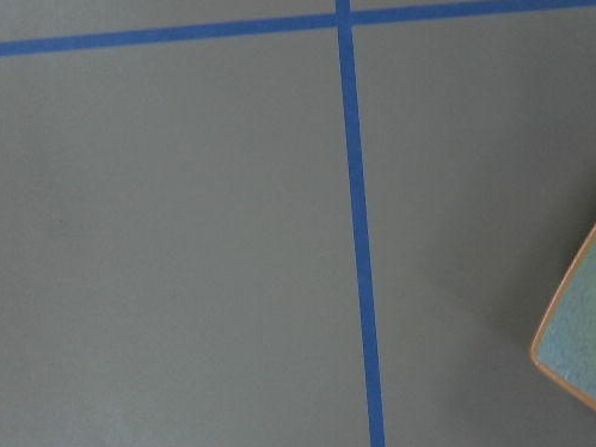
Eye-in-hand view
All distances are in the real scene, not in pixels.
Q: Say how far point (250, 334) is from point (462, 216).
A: 17.1cm.
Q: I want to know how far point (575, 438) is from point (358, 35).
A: 32.0cm.
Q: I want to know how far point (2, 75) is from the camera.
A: 40.9cm.
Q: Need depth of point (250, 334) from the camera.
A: 39.5cm.
